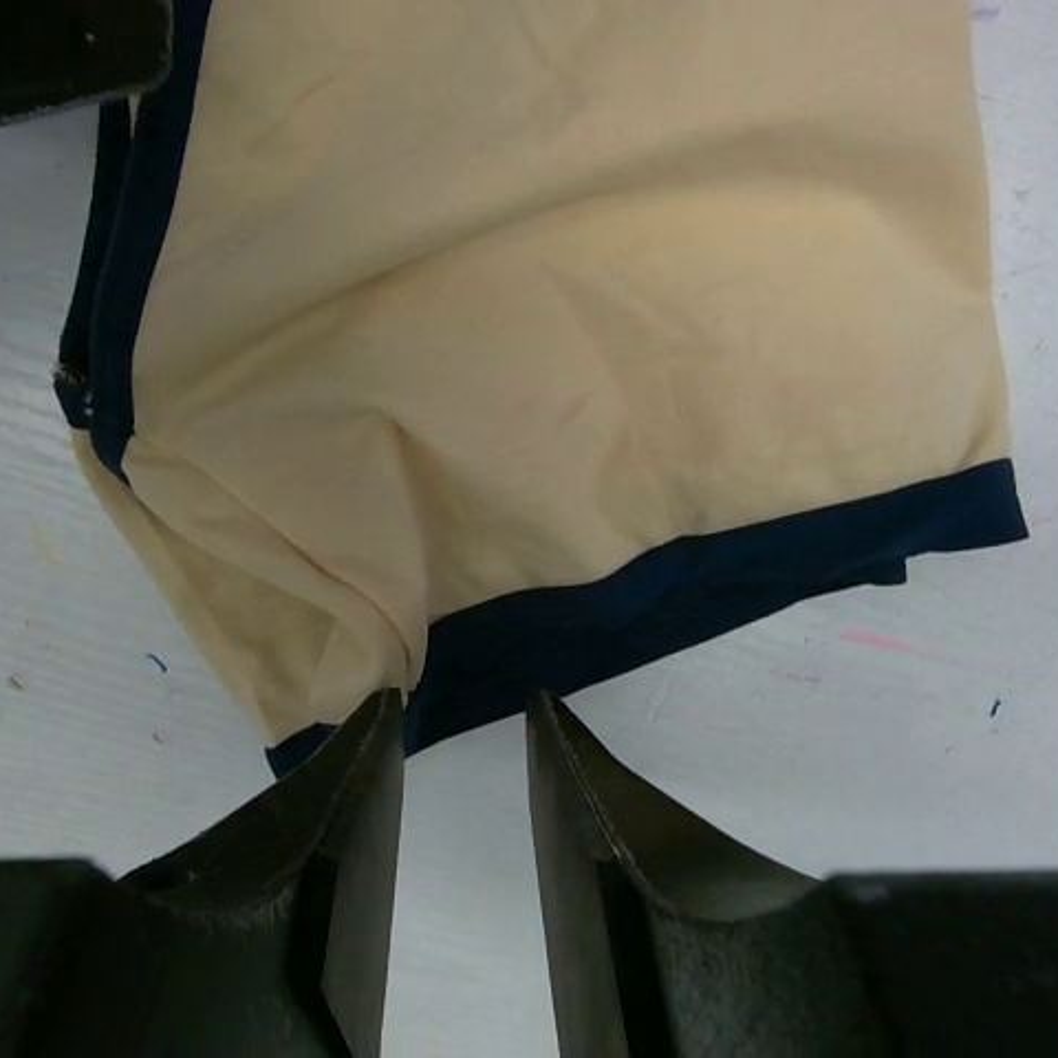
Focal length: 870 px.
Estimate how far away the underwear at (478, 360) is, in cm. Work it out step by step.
Physical span ≈ 17.1 cm
Edges: (62, 405), (991, 306)
Span in pixels = √((991 − 62)² + (405 − 306)²) = 934 px
Distance = focal length × physical span ÷ span in pixels = 870 × 17.1 ÷ 934 = 15.9 cm
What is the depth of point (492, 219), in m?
0.15
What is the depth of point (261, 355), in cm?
15.0
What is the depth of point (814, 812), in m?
0.20
